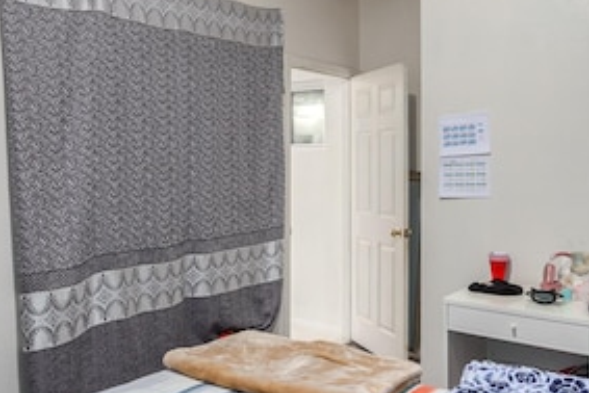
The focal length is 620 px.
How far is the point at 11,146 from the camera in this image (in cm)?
239

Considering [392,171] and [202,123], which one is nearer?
[202,123]

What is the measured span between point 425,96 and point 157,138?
1.33 meters

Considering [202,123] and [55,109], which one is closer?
[55,109]

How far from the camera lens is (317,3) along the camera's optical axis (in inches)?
156

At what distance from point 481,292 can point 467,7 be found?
4.41 ft

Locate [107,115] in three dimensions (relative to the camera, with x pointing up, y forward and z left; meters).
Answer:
(0.36, 2.68, 0.82)

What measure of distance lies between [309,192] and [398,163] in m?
1.03

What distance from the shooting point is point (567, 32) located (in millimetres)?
2652

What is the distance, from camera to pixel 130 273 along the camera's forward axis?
2.82 metres

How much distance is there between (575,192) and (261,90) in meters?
1.73

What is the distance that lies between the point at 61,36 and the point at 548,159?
2.16m

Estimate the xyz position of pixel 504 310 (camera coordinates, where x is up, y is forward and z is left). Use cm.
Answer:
(-46, 250, -85)

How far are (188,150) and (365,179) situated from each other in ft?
4.74

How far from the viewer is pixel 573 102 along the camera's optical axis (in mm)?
2664

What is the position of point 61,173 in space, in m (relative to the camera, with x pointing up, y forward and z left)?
(0.10, 2.52, 0.95)

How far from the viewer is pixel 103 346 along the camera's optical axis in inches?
107

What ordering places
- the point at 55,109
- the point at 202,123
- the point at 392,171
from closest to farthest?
1. the point at 55,109
2. the point at 202,123
3. the point at 392,171

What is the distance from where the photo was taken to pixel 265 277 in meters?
3.57

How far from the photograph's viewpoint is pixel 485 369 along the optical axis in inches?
68.4

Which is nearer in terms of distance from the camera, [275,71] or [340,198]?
[275,71]

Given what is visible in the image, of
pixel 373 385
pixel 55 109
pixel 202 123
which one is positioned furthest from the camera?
pixel 202 123

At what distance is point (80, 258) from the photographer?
260cm
